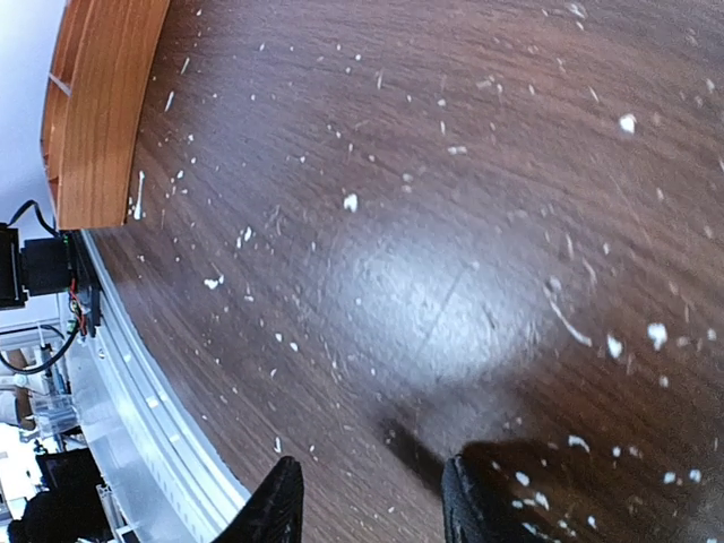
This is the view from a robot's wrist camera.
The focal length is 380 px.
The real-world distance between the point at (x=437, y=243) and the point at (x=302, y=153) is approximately 54 mm.
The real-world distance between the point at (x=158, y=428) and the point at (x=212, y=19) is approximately 263 mm.
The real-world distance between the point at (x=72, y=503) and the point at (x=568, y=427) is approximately 2092 mm.
